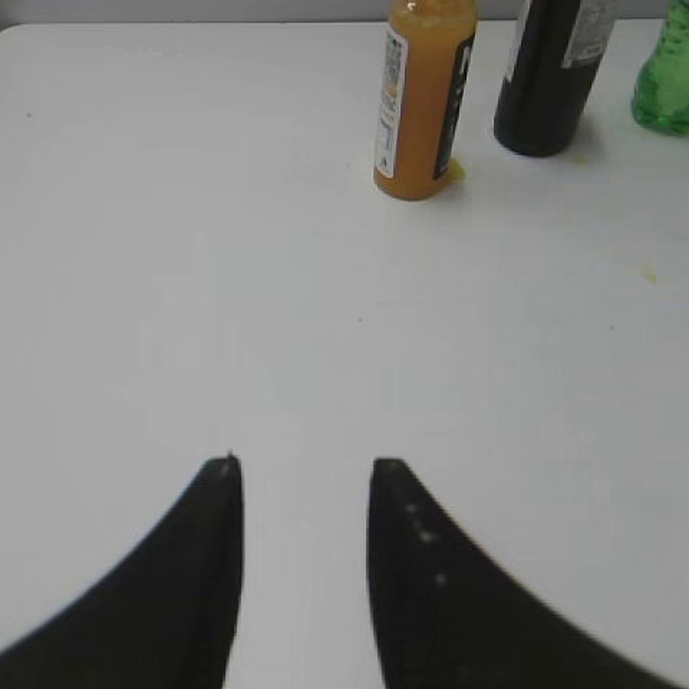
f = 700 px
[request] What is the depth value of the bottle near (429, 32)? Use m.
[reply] 0.376 meters
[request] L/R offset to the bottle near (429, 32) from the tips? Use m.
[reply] 0.069 meters to the right
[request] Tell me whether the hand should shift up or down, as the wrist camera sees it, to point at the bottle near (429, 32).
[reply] up
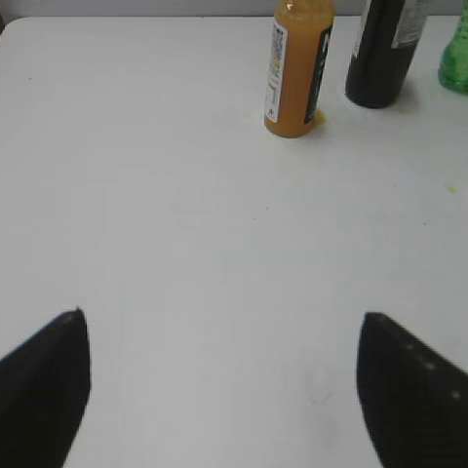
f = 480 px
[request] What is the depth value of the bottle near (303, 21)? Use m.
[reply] 0.377 meters
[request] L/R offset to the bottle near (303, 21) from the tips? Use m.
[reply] 0.066 meters to the right
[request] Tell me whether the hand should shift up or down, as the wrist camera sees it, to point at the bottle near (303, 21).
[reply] up
